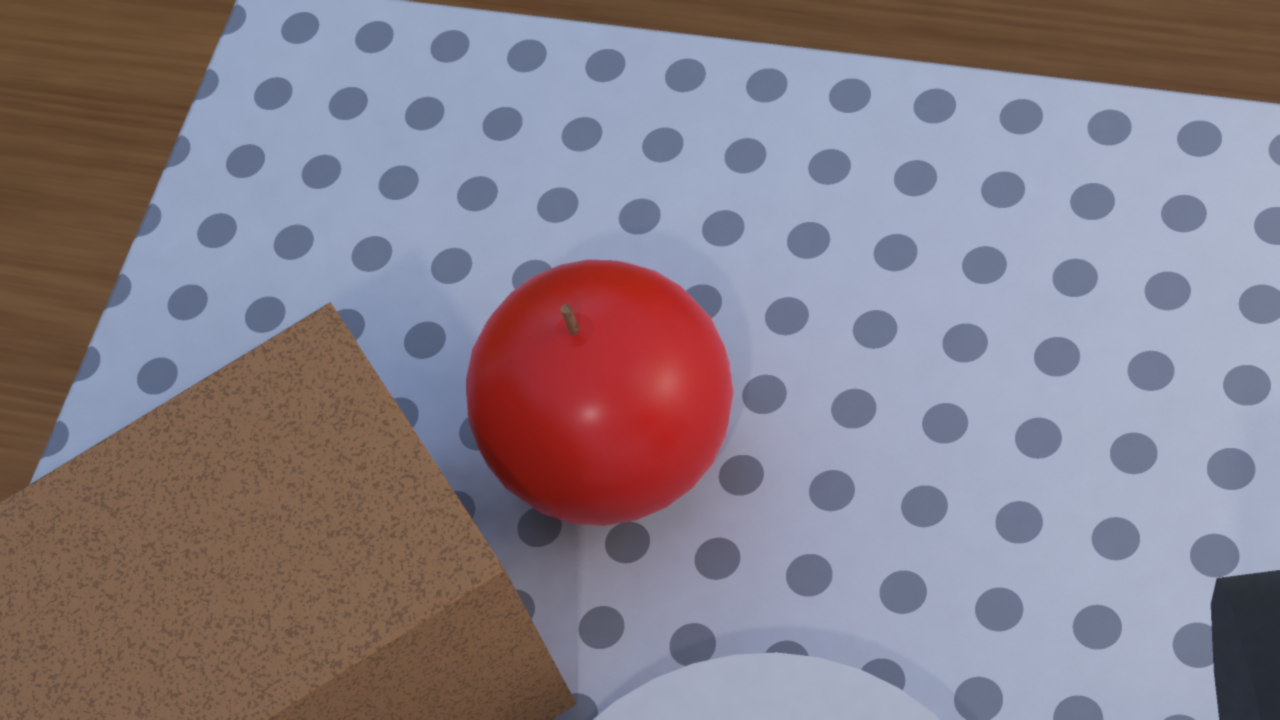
**Looking at this photo, is point (128, 415) or point (699, 717) farther from where the picture was taken? Answer in a sentence.**
Between point (128, 415) and point (699, 717), the object deeper in the scene is point (128, 415).

**Looking at this photo, is point (266, 113) or point (272, 707) farther from where the picture was taken? Answer in a sentence.**
Between point (266, 113) and point (272, 707), the object deeper in the scene is point (266, 113).

**Looking at this photo, is point (4, 487) or point (368, 395) farther from where the picture was taken? Answer in a sentence.**
Between point (4, 487) and point (368, 395), the object deeper in the scene is point (4, 487).

**Point (1226, 18) is less than 380 centimetres from camera, true?**
Yes.

**Straight-line distance, point (4, 487) to point (266, 113)? Answer in a sentence.**
As the crow flies, point (4, 487) to point (266, 113) is 98.9 centimetres.

**What's the 3D distance point (272, 707) to point (1226, 18)? Answer in a sentence.**
The segment joining point (272, 707) and point (1226, 18) has a length of 124.9 centimetres.

**Tell me the distance between point (128, 415) and point (368, 395). Answer in a sentence.**
The distance separating point (128, 415) and point (368, 395) is roughly 13.1 centimetres.

